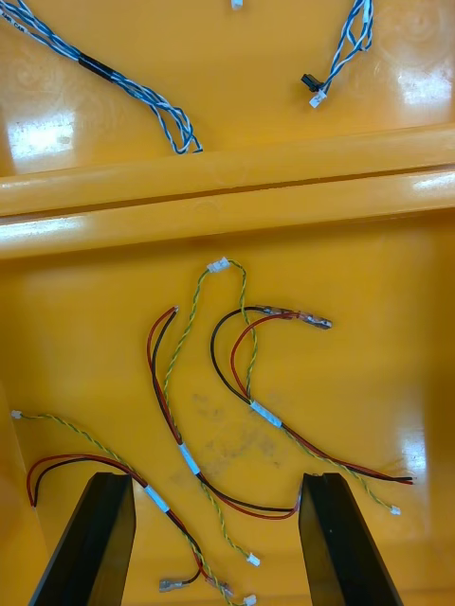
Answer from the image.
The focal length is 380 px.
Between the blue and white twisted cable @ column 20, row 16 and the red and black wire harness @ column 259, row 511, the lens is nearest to the blue and white twisted cable.
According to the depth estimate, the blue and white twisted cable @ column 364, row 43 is nineteen centimetres from the camera.
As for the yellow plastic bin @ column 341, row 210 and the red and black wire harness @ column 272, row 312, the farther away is the red and black wire harness.
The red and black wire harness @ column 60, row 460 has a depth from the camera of twenty-five centimetres.
